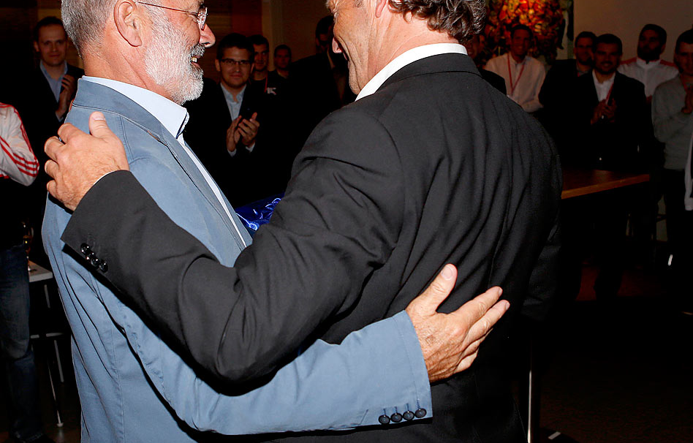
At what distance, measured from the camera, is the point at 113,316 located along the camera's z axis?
1003mm

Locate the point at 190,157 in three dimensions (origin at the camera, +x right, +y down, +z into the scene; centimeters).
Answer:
(-29, -12, 123)

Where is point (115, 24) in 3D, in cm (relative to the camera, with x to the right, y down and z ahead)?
(-44, -37, 123)

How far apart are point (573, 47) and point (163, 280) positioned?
29.4ft

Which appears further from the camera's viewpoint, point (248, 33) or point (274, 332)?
point (248, 33)

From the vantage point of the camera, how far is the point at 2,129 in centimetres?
302

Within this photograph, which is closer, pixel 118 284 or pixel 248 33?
pixel 118 284

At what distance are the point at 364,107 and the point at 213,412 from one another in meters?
0.48

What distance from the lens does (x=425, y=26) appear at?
116 centimetres

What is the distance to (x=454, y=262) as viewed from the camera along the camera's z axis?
104 centimetres

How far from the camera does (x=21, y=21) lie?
417 inches

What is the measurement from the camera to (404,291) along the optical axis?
1.02 meters

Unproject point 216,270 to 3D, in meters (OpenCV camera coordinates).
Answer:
(-0.16, 0.06, 0.83)

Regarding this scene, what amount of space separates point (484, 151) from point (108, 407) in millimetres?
755

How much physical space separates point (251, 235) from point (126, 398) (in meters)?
0.48

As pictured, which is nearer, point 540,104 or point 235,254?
point 235,254

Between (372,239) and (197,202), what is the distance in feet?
1.12

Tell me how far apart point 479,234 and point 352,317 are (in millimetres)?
240

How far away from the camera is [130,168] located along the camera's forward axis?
1043mm

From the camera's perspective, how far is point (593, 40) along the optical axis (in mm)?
7657

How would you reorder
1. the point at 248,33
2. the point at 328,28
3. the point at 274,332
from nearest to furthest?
1. the point at 274,332
2. the point at 328,28
3. the point at 248,33

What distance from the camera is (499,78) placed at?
438cm

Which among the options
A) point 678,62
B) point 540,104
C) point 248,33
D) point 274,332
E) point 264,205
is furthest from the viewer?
point 248,33
